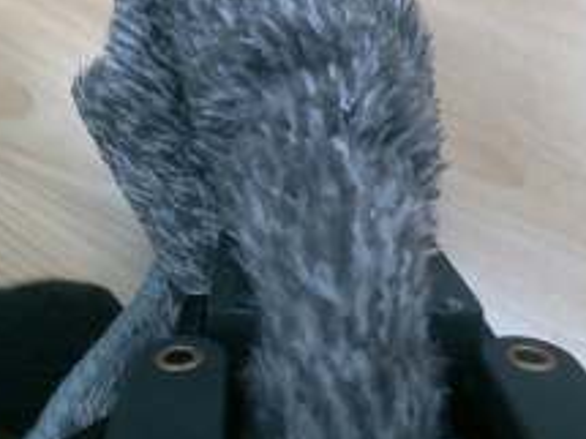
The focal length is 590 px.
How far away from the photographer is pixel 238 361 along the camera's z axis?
79mm

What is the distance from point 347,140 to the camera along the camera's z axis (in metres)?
0.085

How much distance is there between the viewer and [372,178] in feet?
0.270

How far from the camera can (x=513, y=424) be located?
0.064m

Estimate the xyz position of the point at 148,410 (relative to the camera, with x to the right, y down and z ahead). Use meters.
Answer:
(-0.016, 0.021, 0.064)

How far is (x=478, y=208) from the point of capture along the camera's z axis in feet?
0.557

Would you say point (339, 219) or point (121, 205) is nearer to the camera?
point (339, 219)

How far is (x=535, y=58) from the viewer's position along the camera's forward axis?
18.6cm

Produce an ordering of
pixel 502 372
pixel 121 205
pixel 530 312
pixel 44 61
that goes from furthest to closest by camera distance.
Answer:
pixel 44 61
pixel 121 205
pixel 530 312
pixel 502 372

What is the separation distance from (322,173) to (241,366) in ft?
0.093

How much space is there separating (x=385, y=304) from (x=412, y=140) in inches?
1.10

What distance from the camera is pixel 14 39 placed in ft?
0.681

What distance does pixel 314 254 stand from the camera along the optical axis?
77 millimetres

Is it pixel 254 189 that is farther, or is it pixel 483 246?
pixel 483 246

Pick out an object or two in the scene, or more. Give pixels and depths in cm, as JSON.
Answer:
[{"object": "grey cloth", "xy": [295, 132], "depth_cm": 8.6}]

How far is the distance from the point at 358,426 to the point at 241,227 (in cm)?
3.2

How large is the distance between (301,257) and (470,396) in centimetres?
2.8

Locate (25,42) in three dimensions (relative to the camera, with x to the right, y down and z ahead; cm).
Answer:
(-9.5, -6.3, 20.7)
